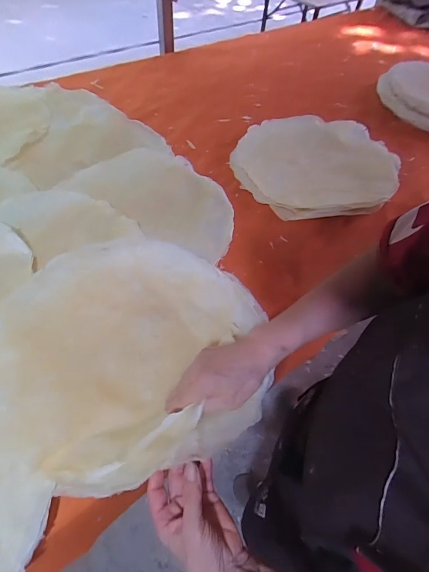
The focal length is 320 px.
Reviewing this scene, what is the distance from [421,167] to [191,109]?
0.624 metres

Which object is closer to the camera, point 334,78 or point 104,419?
point 104,419

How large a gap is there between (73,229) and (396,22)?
1.728 metres

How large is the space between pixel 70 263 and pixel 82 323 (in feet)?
0.345

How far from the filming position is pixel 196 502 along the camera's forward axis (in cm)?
31.7

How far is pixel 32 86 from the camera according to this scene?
920 millimetres

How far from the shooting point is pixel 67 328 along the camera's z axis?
468 mm

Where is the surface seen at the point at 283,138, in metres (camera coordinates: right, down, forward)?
(0.175, -0.373, 0.820)

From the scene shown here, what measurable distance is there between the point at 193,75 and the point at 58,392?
1038mm

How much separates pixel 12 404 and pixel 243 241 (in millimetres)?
449

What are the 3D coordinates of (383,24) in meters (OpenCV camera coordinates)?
(0.749, -1.157, 1.434)

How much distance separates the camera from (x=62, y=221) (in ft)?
2.007

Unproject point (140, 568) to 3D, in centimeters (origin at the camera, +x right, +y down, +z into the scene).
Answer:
(-22.7, 86.2, 98.9)

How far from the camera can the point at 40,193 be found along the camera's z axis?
0.647 m

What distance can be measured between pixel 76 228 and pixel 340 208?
0.523 meters

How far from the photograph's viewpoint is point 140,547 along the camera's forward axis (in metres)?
1.034

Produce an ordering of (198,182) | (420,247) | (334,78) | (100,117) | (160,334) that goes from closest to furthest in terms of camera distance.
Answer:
(420,247), (160,334), (198,182), (100,117), (334,78)

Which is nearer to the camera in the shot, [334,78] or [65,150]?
[65,150]

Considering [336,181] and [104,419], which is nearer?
[104,419]

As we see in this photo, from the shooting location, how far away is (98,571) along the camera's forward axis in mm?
966

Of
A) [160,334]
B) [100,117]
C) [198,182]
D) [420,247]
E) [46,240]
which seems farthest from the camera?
[100,117]

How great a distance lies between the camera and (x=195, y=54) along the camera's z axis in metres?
1.116

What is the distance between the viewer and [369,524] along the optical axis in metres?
0.235
